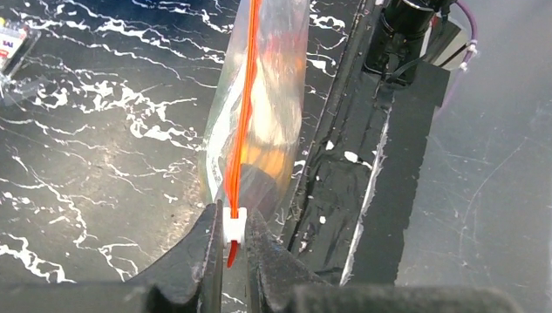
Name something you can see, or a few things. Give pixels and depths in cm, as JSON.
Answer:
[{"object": "white zipper slider", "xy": [234, 224], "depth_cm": 13.4}]

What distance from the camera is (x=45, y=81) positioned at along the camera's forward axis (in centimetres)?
45.8

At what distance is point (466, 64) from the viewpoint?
0.55m

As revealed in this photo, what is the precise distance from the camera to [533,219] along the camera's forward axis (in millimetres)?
472

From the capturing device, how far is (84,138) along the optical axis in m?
0.43

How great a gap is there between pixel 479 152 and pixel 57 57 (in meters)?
0.56

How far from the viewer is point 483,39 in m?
0.58

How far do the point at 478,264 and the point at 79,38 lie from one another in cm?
56.9

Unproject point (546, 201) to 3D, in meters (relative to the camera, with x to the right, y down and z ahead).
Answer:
(0.325, 0.055, 0.484)

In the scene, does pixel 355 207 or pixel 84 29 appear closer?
pixel 355 207

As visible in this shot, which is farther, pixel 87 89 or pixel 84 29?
pixel 84 29

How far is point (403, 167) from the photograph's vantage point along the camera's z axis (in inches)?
18.63

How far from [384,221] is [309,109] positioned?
0.541ft

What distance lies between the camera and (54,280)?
36.8 cm

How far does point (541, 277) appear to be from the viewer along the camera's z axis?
1.457 feet

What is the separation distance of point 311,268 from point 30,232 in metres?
0.31

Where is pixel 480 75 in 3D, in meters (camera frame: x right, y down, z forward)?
(0.282, -0.112, 0.550)
